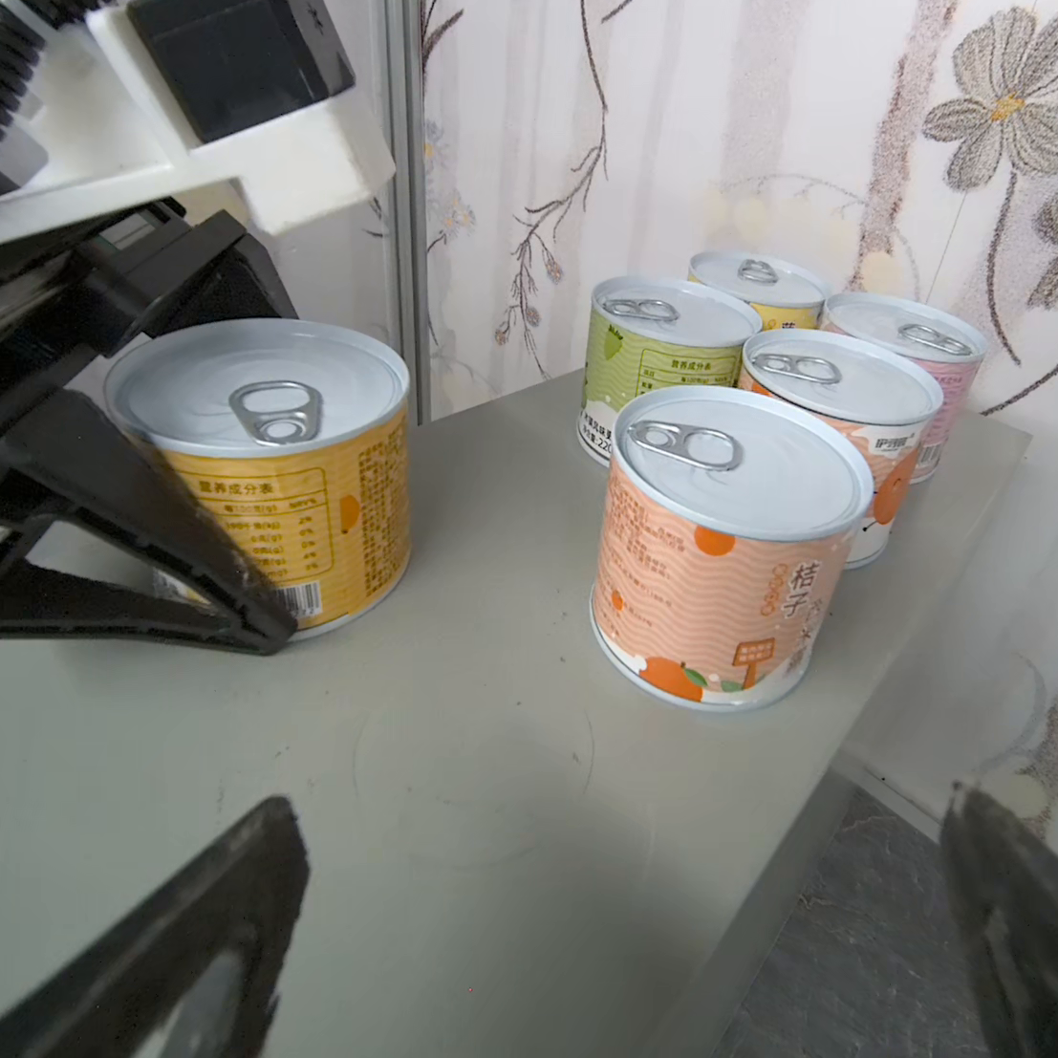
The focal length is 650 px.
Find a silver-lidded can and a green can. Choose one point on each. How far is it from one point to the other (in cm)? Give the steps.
Silver-lidded can: at (784, 291), depth ≈ 33.0 cm
Green can: at (669, 331), depth ≈ 26.3 cm
Offset in the image plane ≈ 7.1 cm
Depth offset = 33.0 − 26.3 = 6.7 cm
Straight-line distance = √(offset in the image plane² + depth offset²) = √(7.1² + 6.7²) = 9.8 cm
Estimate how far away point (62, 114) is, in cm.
13.3
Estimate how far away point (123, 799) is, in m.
0.146
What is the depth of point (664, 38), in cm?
54.3
